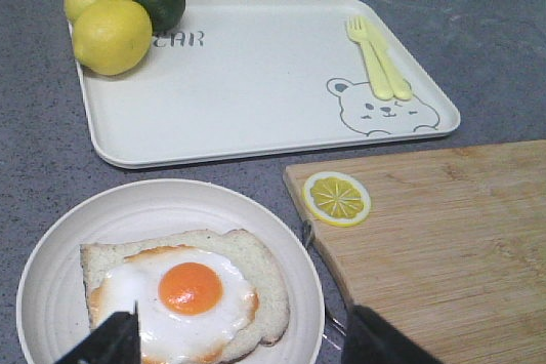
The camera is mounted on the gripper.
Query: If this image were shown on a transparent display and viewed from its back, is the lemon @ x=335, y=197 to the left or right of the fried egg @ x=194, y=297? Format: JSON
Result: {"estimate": "left"}
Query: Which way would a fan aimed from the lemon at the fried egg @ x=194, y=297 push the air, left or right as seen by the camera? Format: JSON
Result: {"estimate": "left"}
